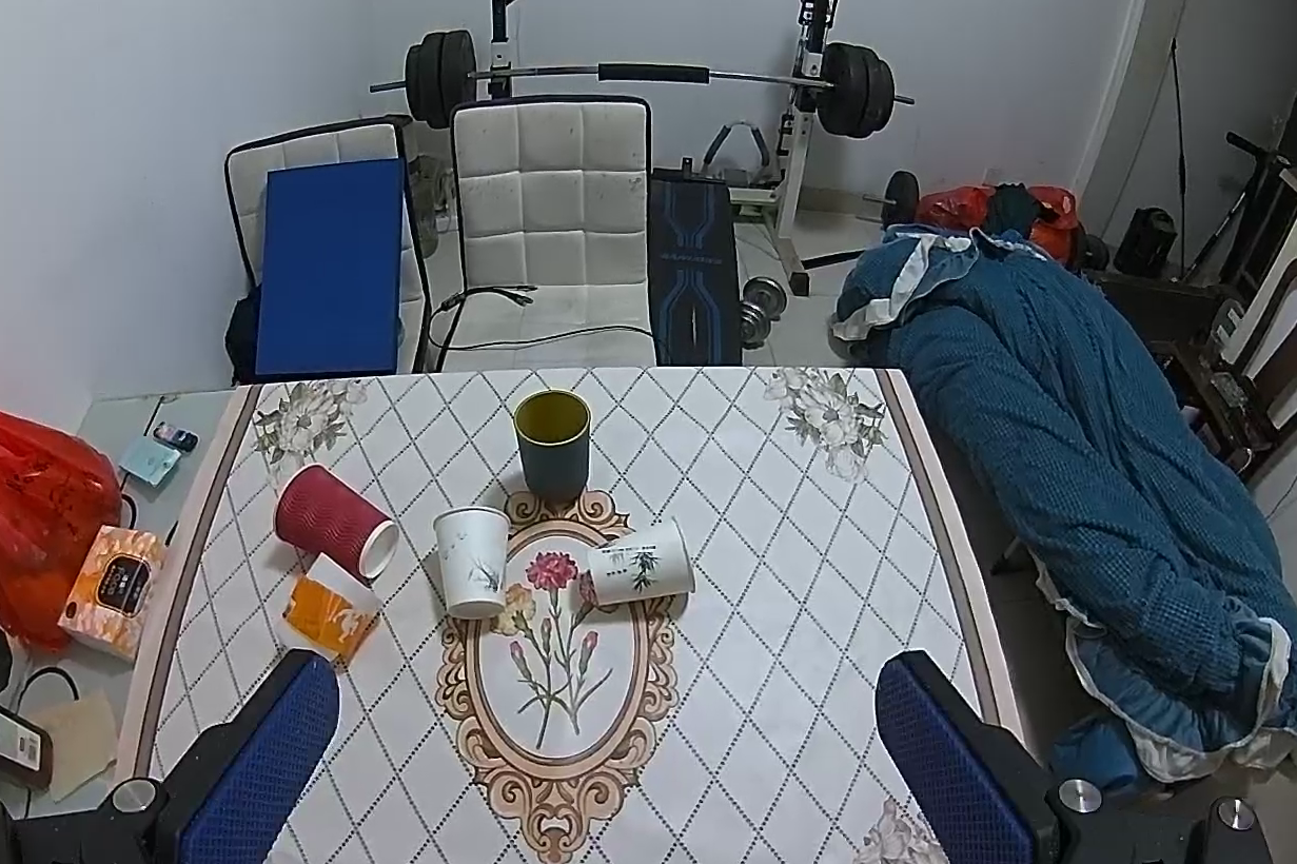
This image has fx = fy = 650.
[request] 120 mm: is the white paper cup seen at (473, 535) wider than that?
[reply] no
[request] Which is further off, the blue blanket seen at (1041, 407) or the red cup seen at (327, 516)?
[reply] blue blanket
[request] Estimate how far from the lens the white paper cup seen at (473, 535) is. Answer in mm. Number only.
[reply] 578
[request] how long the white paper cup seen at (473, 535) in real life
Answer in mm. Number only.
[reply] 101
